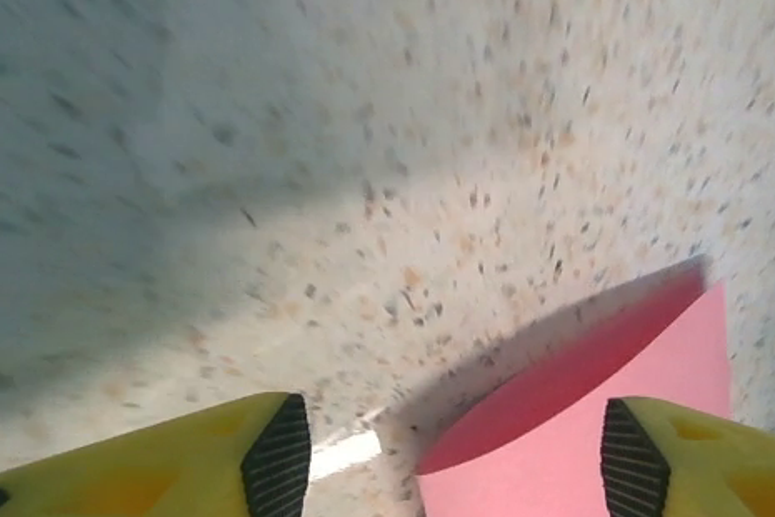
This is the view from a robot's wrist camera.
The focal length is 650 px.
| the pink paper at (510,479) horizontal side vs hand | right |
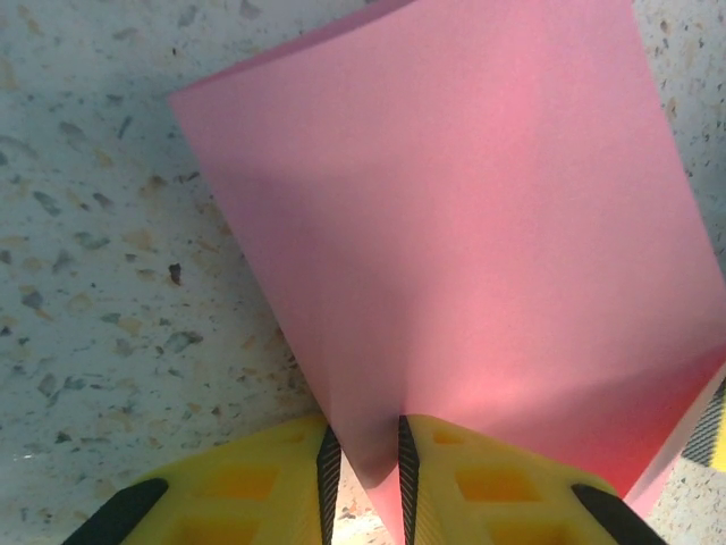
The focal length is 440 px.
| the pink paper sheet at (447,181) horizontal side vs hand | right |
